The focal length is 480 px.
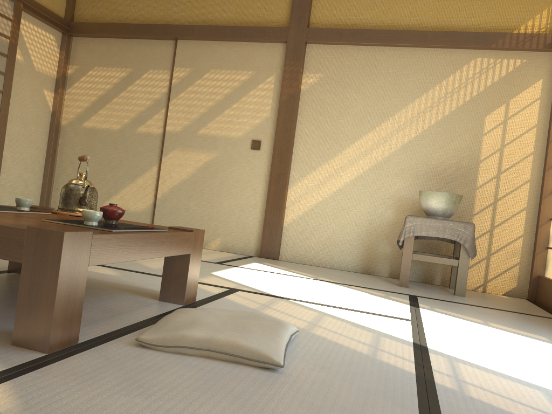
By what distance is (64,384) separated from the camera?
1.17 metres

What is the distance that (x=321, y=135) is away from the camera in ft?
15.8

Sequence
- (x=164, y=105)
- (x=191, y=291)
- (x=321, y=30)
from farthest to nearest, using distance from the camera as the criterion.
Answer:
1. (x=164, y=105)
2. (x=321, y=30)
3. (x=191, y=291)

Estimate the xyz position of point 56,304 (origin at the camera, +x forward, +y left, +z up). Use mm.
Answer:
(1362, 626, -279)

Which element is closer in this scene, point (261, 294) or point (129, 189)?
point (261, 294)

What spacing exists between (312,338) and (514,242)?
10.3ft

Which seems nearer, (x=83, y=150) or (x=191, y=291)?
(x=191, y=291)

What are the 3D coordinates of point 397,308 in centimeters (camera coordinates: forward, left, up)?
(287, -73, -61)

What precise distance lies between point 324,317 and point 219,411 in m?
1.27

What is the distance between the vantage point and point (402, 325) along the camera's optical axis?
239cm

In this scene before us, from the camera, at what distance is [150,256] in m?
1.85

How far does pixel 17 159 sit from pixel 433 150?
433 centimetres

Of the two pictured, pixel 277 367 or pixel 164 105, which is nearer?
pixel 277 367

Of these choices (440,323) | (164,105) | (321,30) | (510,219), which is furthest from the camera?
(164,105)

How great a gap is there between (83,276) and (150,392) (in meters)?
0.47

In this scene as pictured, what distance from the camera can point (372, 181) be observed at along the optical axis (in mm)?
4662

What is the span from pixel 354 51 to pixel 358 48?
4cm

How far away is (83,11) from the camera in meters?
5.60

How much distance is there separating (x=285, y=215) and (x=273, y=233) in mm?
225

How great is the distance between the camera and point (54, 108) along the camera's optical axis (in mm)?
5555

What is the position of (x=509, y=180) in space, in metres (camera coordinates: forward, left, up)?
(4.35, -2.12, 0.24)

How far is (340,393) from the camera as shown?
1.34 m

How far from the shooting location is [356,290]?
134 inches
